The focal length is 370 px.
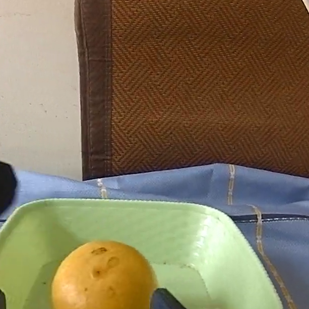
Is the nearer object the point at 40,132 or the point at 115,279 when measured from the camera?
the point at 115,279

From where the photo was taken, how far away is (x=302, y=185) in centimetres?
44.0

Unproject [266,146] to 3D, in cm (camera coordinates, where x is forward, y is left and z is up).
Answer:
(44.2, -13.6, 1.2)

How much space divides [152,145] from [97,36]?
139mm

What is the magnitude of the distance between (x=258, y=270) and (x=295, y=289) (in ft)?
0.306

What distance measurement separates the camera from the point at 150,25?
39.5cm

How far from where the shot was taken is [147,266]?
20.5cm

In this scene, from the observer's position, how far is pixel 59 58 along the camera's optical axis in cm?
42.6

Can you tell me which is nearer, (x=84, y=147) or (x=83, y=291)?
(x=83, y=291)

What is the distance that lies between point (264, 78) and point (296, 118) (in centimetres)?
6.3

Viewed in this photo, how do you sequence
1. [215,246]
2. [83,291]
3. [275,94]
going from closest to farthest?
1. [83,291]
2. [215,246]
3. [275,94]

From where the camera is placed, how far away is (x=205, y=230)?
303mm

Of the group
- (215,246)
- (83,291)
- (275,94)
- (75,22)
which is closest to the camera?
(83,291)

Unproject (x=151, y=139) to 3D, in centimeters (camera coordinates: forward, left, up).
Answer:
(43.6, 0.3, 1.7)

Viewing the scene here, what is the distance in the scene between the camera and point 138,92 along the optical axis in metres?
0.421

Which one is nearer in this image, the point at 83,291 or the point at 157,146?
the point at 83,291

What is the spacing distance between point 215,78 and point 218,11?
77mm

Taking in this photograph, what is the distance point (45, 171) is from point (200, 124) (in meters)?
0.203

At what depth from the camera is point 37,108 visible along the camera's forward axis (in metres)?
0.442

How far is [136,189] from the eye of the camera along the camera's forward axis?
423mm

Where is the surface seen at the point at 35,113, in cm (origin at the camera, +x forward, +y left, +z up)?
(44.3, 14.3, 5.3)

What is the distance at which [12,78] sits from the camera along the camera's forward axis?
1.411 ft
